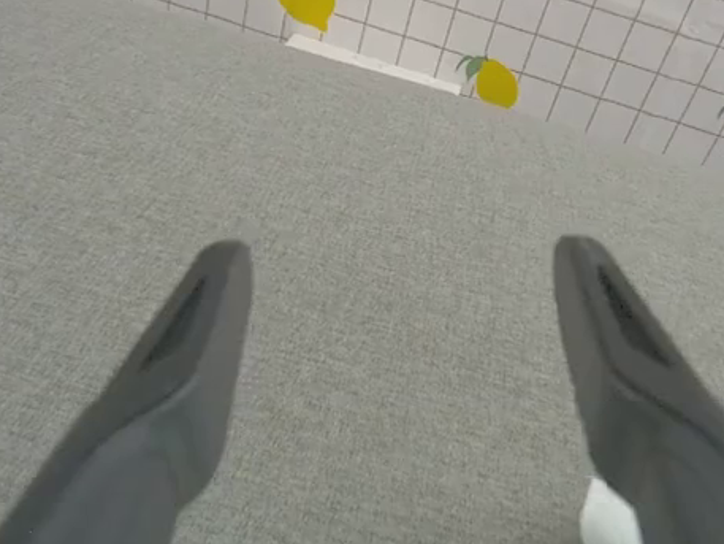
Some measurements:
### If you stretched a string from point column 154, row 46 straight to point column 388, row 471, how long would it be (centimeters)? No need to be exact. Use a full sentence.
The actual distance between point column 154, row 46 and point column 388, row 471 is close to 26 cm.

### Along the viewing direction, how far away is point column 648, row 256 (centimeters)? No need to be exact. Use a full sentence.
From the viewpoint of this photo, point column 648, row 256 is 32 cm away.

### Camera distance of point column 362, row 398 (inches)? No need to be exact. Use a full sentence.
Relative to the camera, point column 362, row 398 sits at a depth of 9 in.

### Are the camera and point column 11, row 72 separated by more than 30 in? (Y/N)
N.

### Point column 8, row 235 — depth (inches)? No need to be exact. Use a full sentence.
The depth of point column 8, row 235 is 10 in.

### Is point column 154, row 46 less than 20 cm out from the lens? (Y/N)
N.

